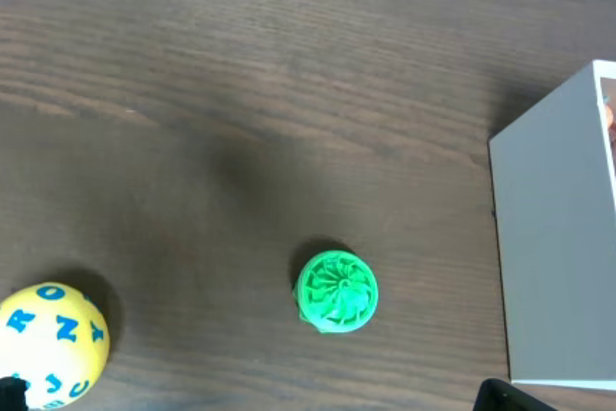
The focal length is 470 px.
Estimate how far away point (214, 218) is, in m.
0.32
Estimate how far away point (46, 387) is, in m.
0.23
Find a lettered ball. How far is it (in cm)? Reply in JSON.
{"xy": [45, 337], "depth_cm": 22.8}
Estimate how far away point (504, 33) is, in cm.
41.1
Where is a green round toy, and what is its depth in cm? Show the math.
Pixel: (337, 282)
Opposite edges: (295, 292), (377, 292)
Span in the image = 377 - 295 = 82 px
Real span ≈ 5.2 cm
Distance = focal length * real span / span in the image = 470 * 5.2 / 82 = 29.8 cm
